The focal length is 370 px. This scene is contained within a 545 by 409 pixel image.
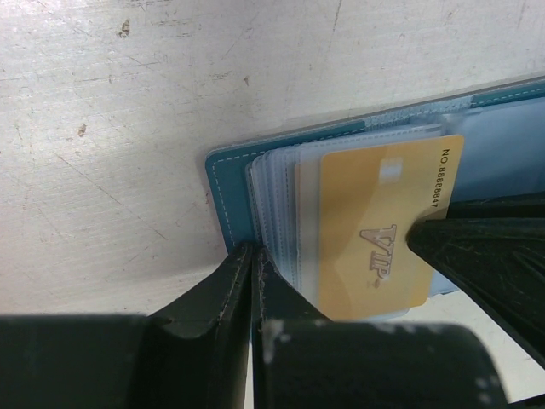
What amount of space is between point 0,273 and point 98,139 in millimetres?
67

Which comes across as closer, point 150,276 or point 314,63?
point 314,63

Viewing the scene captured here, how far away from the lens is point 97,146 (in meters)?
0.119

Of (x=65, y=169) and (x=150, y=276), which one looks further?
(x=150, y=276)

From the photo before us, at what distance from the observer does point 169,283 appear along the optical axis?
153mm

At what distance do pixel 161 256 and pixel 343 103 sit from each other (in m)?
0.091

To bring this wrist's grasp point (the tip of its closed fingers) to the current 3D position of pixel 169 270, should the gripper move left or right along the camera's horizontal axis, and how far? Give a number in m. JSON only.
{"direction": "left", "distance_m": 0.034}

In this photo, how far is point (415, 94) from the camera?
13.6cm

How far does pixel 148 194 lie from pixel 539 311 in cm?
14.3

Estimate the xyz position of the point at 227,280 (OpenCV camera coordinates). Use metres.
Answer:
(-0.012, 0.021, 0.099)

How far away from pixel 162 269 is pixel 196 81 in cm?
7.6

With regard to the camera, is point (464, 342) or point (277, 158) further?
point (277, 158)

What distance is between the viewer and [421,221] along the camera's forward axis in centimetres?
14.8

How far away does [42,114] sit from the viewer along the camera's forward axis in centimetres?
11.0

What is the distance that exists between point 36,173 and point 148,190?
0.036 m

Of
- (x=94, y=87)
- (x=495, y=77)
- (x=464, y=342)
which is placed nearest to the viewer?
(x=464, y=342)

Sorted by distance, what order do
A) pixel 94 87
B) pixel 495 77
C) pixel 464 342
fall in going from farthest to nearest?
pixel 495 77, pixel 94 87, pixel 464 342

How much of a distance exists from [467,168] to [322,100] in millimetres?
67

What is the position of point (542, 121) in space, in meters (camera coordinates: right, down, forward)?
(0.104, -0.032, 0.143)

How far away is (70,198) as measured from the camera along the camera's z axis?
125 millimetres

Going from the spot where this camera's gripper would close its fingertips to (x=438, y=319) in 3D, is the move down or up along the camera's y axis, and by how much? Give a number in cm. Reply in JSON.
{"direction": "down", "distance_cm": 4.6}

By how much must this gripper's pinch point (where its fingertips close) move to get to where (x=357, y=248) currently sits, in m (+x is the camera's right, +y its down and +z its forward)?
(0.043, -0.001, 0.001)

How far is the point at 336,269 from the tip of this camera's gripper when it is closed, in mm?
36

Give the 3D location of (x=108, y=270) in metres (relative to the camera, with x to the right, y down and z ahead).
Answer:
(-0.065, 0.026, 0.143)

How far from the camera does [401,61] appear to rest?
129 millimetres

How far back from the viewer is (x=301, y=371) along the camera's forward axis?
0.030 m

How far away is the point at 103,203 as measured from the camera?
12.9 cm
